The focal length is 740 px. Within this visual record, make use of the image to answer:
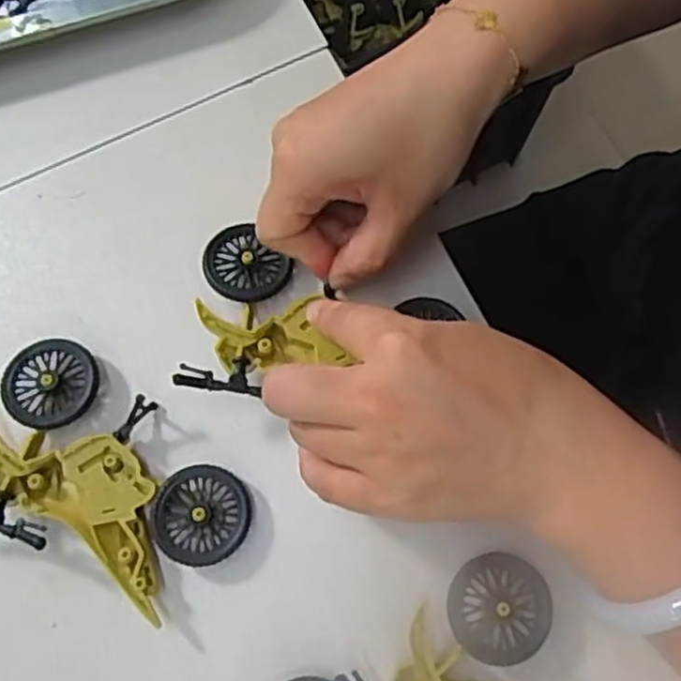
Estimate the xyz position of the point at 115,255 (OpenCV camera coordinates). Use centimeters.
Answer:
(-10.3, -3.9, 34.0)

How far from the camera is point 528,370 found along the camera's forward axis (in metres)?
0.248

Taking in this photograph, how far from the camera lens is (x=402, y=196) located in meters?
0.282

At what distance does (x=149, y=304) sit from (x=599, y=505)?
0.205m

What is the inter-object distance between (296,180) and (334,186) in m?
0.014

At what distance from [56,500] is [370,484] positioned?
0.434 feet

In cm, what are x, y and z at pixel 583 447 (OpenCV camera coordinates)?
(8.0, 3.5, 24.4)

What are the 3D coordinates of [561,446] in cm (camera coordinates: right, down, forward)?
(7.3, 3.5, 24.5)

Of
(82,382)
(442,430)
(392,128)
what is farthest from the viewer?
(82,382)

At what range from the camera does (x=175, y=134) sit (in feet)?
1.161

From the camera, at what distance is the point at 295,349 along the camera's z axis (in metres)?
0.313

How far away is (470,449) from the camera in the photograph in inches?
9.54

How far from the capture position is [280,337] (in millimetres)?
315

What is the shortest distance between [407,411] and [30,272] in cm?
19.4

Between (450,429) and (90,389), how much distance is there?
0.154m

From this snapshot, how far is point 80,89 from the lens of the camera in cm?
35.9

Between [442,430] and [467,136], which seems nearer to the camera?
[442,430]

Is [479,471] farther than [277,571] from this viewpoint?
No

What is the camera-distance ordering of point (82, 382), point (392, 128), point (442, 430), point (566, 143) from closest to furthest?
point (442, 430), point (392, 128), point (82, 382), point (566, 143)

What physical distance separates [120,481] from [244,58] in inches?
8.18

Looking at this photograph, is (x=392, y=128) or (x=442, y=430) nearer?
(x=442, y=430)

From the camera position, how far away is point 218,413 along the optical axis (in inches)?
12.39

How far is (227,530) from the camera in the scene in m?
0.295
